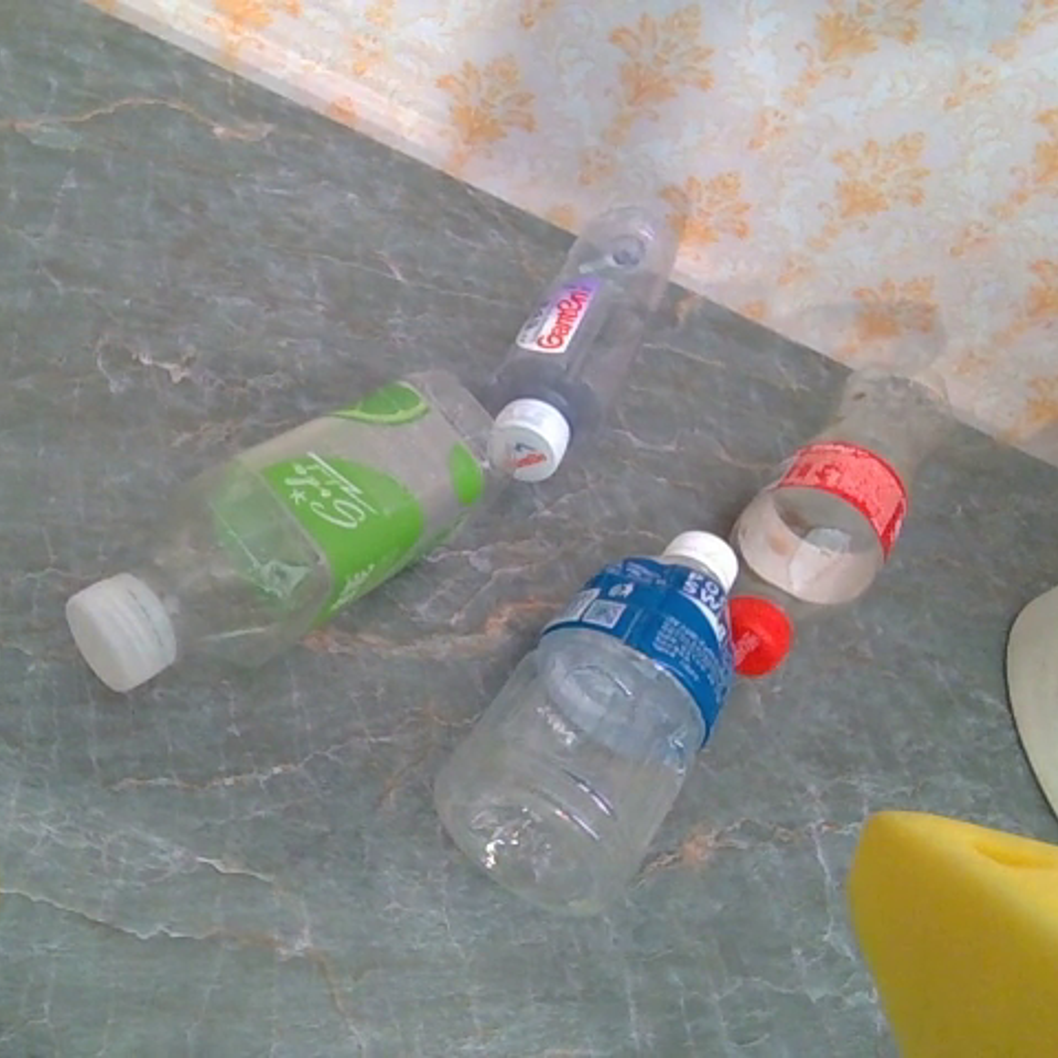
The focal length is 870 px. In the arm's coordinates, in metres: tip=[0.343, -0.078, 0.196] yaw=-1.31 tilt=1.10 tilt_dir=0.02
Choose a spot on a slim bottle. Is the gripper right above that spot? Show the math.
Slim bottle: pixel (585, 320)
Spot straight below the gripper: (147, 1009)
Gap right in the image: about 0.134 m
Gap up in the image: about 0.263 m
Image right, in the arm's axes = (cos(yaw), sin(yaw)) = (cos(-1.31), sin(-1.31)) = (0.258, -0.966)
Image up, in the arm's axes = (-sin(yaw), cos(yaw)) = (0.966, 0.258)
Move = gap right * image right + gap up * image up = 0.134 * (0.258, -0.966) + 0.263 * (0.966, 0.258) = (0.289, -0.062) m
Target = tip + move = (0.343, -0.078) + (0.289, -0.062) = (0.632, -0.140) m
Length of the move = sqrt(0.289^2 + (-0.062)^2) = 0.296 m
Lined up (within 0.02 m)? 0.296 >= 0.02, so no
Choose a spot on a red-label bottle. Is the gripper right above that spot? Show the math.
Red-label bottle: pixel (827, 519)
Spot straight below the gripper: (147, 1009)
Gap right in the image: about 0.248 m
Gap up in the image: about 0.190 m
Image right, in the arm's axes = (cos(yaw), sin(yaw)) = (cos(-1.31), sin(-1.31)) = (0.258, -0.966)
Image up, in the arm's axes = (-sin(yaw), cos(yaw)) = (0.966, 0.258)
Move = gap right * image right + gap up * image up = 0.248 * (0.258, -0.966) + 0.190 * (0.966, 0.258) = (0.248, -0.191) m
Target = tip + move = (0.343, -0.078) + (0.248, -0.191) = (0.591, -0.269) m
Length of the move = sqrt(0.248^2 + (-0.191)^2) = 0.313 m
Lined up (within 0.02 m)? 0.313 >= 0.02, so no
